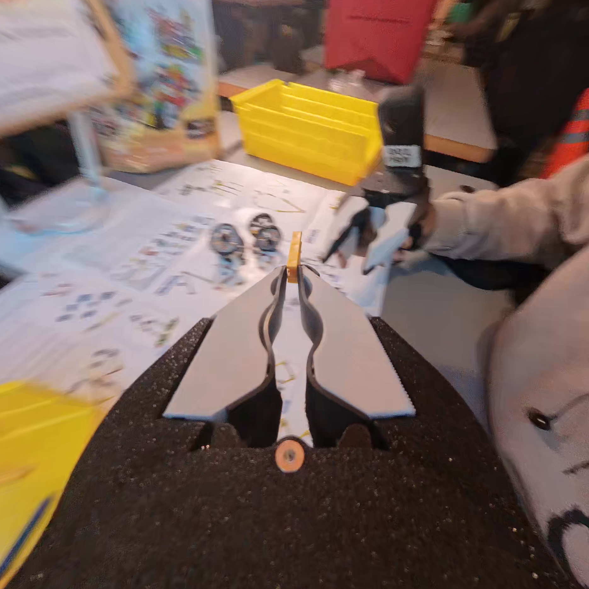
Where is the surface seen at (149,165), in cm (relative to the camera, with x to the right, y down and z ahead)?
(-28.2, -25.0, 49.8)

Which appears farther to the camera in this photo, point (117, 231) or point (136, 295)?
point (117, 231)

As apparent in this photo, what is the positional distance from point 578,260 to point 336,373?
1.088ft

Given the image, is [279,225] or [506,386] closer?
[506,386]

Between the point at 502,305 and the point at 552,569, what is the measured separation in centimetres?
41.2

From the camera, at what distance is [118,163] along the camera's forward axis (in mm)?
486

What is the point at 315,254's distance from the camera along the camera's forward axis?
401mm

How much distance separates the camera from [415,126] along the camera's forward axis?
254 millimetres

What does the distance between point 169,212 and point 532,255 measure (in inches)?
22.46

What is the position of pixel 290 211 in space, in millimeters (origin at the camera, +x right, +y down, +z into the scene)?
(-8, -151, 466)

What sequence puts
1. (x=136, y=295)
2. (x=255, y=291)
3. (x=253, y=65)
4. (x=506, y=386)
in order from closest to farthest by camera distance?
(x=255, y=291), (x=506, y=386), (x=136, y=295), (x=253, y=65)

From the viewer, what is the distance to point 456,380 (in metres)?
0.29

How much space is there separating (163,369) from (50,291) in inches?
14.07

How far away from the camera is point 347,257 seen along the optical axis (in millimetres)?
311

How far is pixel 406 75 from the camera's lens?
83.7 centimetres

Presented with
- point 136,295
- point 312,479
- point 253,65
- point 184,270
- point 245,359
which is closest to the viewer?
point 312,479

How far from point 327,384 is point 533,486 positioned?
26.2 centimetres

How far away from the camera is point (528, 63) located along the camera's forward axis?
3.038 feet

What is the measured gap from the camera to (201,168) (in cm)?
53.4

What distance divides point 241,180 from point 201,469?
1.773 feet

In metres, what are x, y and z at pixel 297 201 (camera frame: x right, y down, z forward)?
(0.006, -0.178, 0.487)

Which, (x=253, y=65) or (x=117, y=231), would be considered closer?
(x=117, y=231)

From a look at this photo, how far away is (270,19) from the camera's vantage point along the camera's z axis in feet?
9.04
